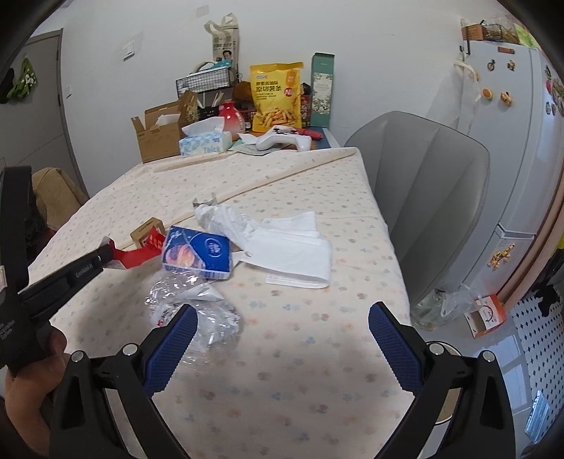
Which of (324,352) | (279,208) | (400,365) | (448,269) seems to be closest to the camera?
(400,365)

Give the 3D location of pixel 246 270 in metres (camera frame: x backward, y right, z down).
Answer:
(-0.242, -0.040, 0.032)

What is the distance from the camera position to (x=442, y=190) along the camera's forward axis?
421 millimetres

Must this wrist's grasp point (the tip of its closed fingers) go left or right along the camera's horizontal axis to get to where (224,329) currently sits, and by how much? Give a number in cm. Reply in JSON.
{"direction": "left", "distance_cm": 5.0}

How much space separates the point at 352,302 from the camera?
20.6cm

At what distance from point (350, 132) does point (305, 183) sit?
72.1cm

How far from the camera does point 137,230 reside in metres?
0.25

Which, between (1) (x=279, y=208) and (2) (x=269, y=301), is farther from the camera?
(1) (x=279, y=208)

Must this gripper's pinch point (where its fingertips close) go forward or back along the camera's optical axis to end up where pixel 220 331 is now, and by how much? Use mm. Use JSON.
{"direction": "forward", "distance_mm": 40}

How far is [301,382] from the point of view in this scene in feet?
0.49

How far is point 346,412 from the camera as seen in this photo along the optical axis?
0.411 feet

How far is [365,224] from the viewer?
0.31 metres

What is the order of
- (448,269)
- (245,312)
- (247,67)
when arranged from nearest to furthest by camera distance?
(245,312) < (448,269) < (247,67)

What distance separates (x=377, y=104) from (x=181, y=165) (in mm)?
904

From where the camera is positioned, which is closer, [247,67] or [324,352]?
[324,352]

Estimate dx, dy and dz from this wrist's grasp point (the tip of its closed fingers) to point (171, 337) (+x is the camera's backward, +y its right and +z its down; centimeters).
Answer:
(5.1, -4.9, 0.4)

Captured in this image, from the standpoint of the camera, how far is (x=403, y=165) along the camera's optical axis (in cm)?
53.3

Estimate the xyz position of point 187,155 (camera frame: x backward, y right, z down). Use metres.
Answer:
(-0.549, -0.272, -0.250)

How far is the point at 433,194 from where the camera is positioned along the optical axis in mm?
449

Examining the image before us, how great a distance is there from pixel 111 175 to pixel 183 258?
1.51 m

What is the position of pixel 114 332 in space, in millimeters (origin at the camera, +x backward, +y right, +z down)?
(-169, -183, 99)

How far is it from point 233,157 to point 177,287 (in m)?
0.44

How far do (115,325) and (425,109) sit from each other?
1329mm

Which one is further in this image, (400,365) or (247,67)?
(247,67)

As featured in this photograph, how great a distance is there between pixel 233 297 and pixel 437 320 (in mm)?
1016

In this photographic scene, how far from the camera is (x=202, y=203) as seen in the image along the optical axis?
0.28 meters

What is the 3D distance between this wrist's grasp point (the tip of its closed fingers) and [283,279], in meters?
0.10
